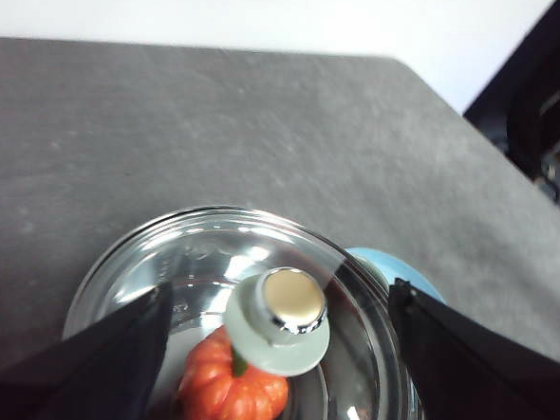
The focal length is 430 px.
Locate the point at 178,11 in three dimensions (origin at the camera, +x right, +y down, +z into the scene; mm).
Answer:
(-166, -326, 709)

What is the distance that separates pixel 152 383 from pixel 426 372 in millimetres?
71

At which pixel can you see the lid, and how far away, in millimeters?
(257, 301), 247 millimeters

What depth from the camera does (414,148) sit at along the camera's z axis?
2.716 ft

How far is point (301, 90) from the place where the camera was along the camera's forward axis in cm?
81.5

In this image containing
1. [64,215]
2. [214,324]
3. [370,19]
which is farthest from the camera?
[370,19]

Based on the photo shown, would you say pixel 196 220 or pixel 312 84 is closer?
pixel 196 220

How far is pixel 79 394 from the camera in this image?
8.1 cm

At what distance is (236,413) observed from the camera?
28.4 cm

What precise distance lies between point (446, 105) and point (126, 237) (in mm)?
908

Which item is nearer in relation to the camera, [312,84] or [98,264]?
[98,264]

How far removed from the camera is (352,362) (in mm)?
351

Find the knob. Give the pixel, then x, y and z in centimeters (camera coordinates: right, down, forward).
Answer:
(281, 320), at (0.1, 6.2, 24.2)

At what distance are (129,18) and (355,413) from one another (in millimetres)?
641

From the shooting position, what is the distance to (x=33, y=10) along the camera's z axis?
0.596m

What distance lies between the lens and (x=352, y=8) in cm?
89.3

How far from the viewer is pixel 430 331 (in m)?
0.104

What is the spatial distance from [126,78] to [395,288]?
2.038 ft

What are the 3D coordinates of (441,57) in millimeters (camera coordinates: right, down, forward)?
(440, -417, 1174)
